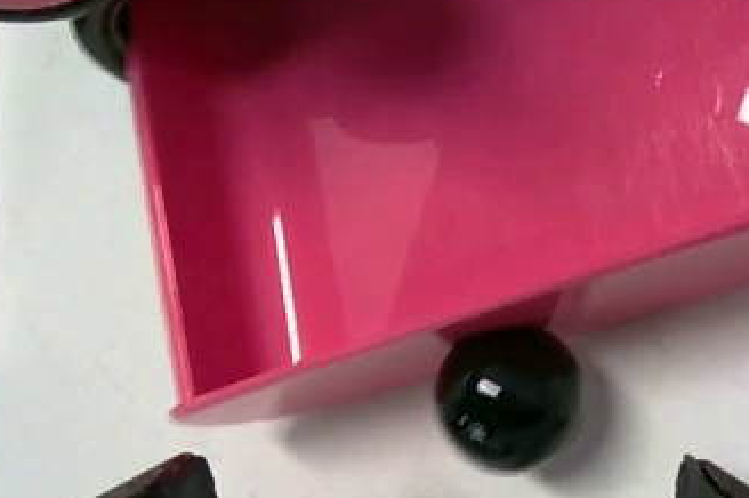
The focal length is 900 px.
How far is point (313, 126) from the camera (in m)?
0.23
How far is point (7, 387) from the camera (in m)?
0.34
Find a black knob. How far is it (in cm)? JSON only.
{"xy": [510, 394], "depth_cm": 17.1}
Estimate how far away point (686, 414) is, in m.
0.18
